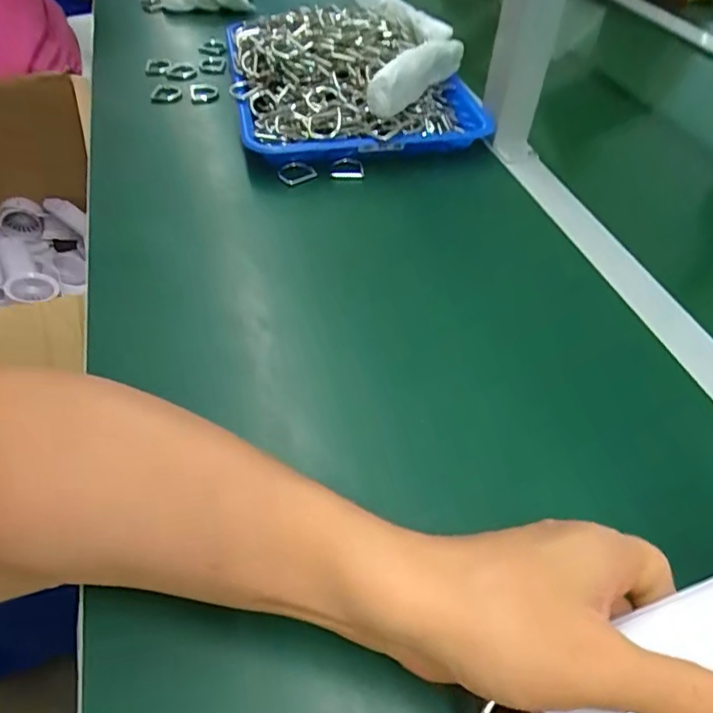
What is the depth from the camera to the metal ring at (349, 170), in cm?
52.3
